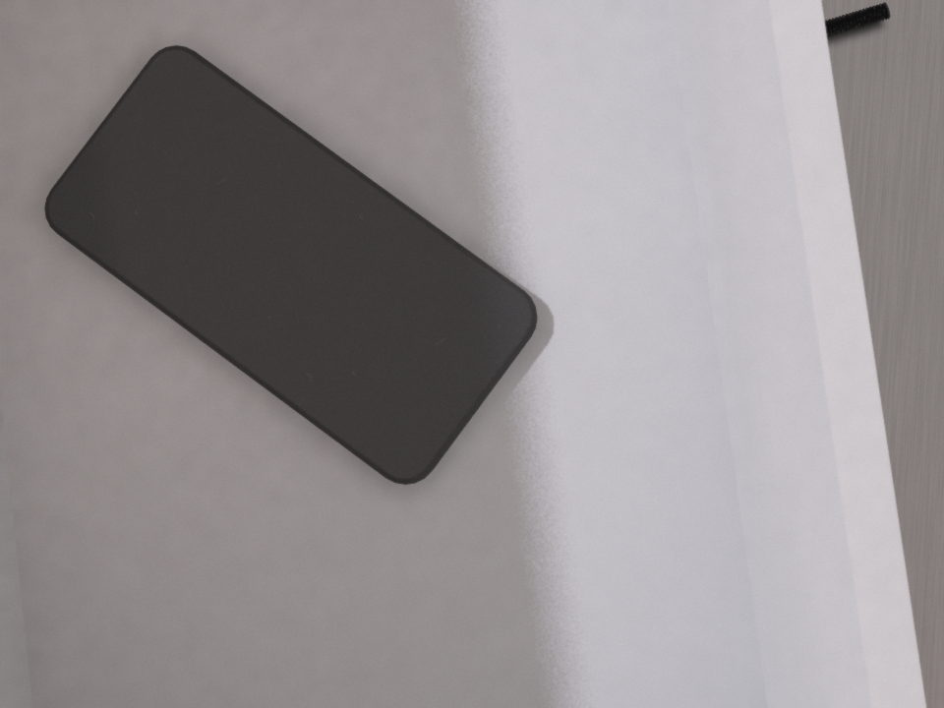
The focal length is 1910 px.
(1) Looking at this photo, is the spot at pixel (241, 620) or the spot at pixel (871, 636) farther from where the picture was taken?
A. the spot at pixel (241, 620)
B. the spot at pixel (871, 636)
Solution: A
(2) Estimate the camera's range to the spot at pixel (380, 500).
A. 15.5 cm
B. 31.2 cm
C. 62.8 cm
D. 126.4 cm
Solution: C
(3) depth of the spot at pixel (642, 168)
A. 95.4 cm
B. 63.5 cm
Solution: B
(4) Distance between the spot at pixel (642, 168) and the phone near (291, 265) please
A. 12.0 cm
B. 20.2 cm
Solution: A
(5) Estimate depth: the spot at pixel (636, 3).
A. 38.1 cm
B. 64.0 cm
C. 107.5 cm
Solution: B
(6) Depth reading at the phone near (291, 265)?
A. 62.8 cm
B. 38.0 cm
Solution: A
